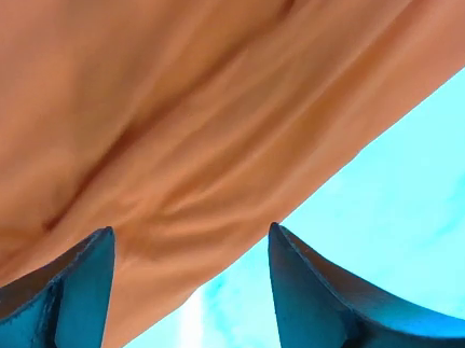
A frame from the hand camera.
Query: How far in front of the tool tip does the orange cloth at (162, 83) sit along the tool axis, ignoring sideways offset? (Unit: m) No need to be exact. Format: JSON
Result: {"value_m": 0.08}
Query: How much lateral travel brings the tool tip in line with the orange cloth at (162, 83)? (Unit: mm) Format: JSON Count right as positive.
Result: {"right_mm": -13}
